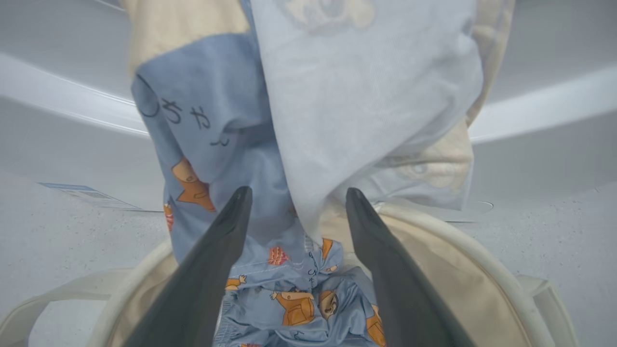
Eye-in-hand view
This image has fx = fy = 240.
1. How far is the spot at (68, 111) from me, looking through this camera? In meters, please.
approx. 0.150 m
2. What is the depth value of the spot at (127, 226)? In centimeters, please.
approx. 39.7 cm
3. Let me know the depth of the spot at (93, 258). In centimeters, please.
approx. 37.4 cm
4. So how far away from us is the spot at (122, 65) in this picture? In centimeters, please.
approx. 13.2 cm
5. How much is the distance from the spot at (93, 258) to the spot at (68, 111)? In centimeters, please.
approx. 34.4 cm
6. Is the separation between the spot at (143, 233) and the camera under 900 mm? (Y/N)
Y
